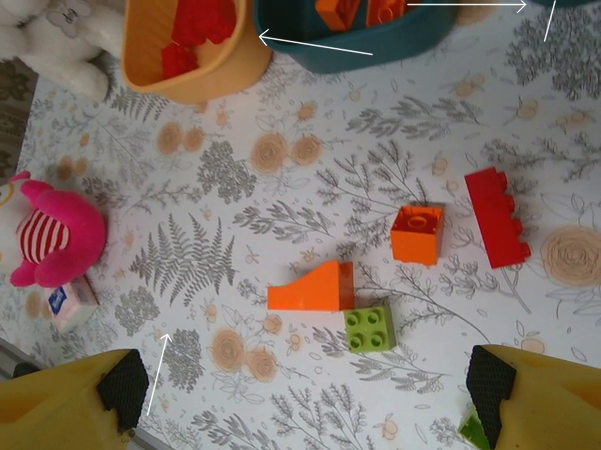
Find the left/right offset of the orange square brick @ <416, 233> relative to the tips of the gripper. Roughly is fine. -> 78mm to the right
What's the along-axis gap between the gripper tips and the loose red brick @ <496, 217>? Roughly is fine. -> roughly 139mm
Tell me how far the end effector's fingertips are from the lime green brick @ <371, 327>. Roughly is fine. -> roughly 186mm
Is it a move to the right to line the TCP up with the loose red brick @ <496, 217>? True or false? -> true
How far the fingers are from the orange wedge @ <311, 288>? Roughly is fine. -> roughly 190mm
